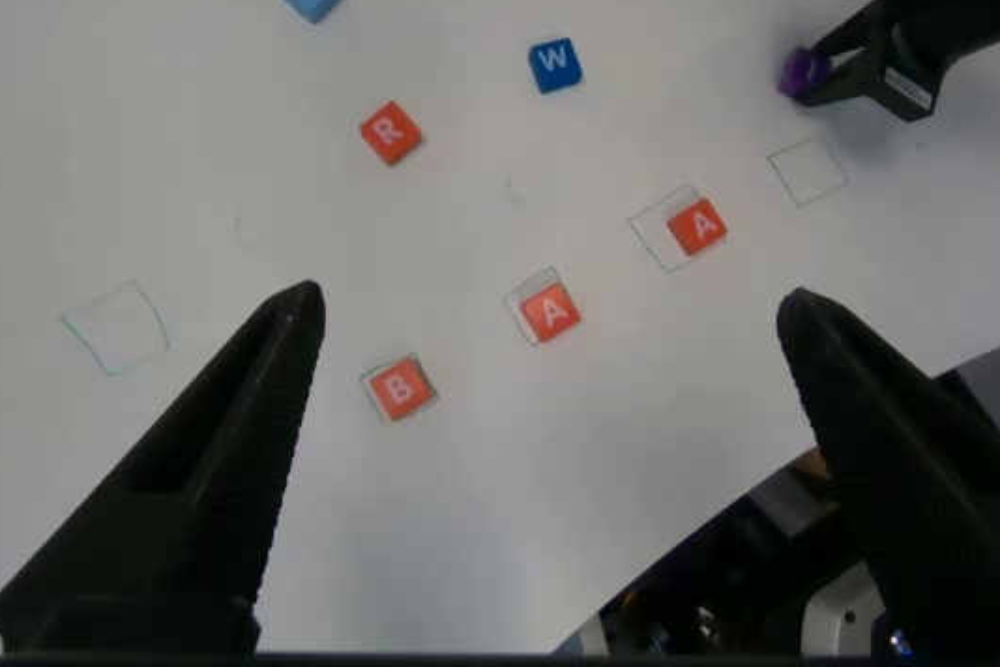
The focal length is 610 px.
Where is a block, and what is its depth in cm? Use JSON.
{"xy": [392, 133], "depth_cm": 40.4}
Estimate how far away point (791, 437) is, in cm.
43.1
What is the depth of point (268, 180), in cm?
40.6
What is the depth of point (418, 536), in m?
0.391
